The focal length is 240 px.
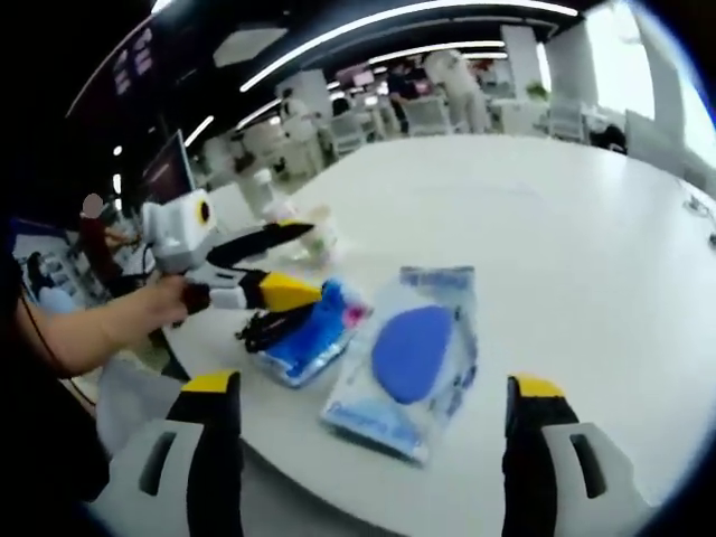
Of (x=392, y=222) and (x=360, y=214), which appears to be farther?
(x=360, y=214)

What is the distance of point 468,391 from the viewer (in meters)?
0.186

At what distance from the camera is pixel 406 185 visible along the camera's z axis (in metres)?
0.557

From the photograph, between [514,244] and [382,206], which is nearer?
[514,244]

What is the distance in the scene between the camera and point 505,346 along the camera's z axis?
0.684 feet

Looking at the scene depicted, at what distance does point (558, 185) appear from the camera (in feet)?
1.297

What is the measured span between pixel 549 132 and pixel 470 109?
1117 mm

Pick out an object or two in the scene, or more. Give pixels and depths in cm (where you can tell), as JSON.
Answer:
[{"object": "black cable", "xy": [269, 327]}, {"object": "white table", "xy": [582, 235]}, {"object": "blue crinkled wrapper", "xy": [313, 336], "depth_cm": 27.6}, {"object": "plastic bottle", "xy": [266, 196], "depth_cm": 35.9}, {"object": "paper cup", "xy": [322, 237], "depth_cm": 36.0}]

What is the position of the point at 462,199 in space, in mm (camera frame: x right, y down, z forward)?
(188, -149, 440)

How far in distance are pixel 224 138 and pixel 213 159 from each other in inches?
20.74

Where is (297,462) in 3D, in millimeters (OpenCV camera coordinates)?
(-72, 188, 171)

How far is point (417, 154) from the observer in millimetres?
737

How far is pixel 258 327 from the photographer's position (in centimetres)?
30.6

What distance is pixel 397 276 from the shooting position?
1.023ft

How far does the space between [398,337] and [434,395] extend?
0.075 m

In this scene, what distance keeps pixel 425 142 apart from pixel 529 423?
1.005 metres

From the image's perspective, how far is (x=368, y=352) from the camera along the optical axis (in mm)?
241

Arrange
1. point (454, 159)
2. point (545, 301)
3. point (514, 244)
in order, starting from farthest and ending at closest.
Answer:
point (454, 159), point (514, 244), point (545, 301)
